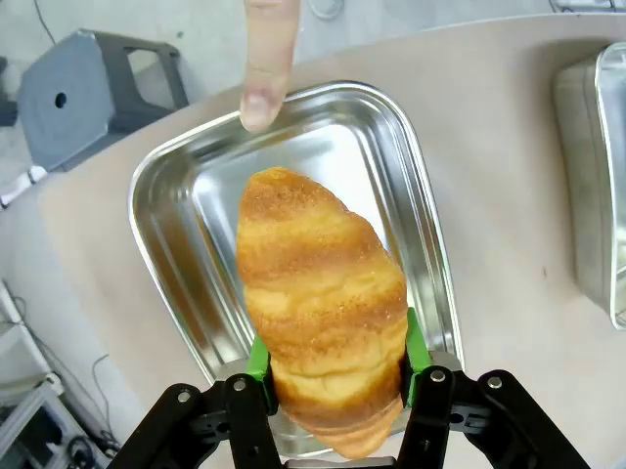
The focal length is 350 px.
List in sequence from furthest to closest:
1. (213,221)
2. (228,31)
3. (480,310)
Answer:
(228,31), (480,310), (213,221)

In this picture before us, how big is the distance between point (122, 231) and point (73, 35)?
0.674 m

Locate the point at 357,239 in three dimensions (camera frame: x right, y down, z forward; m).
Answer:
(0.014, 0.000, 0.115)

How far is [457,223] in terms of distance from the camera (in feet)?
0.675

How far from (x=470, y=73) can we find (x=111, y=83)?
0.687 m

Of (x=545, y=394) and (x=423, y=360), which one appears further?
(x=545, y=394)

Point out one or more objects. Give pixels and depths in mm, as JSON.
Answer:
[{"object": "bread", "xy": [323, 304], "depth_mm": 111}, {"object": "container", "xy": [333, 166], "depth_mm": 193}]

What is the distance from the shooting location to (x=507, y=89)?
0.595ft

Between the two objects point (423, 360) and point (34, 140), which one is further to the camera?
point (34, 140)

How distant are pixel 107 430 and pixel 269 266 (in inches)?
75.99

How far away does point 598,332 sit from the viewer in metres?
0.236

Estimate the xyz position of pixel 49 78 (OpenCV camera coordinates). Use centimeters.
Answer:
(-57.9, -35.4, 56.5)

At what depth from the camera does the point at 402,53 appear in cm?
17.6

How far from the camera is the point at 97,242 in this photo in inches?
8.02

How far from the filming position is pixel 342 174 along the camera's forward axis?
19.5cm

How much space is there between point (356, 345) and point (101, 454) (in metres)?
1.888

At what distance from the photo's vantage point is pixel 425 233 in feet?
0.511

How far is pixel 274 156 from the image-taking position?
19.1 cm
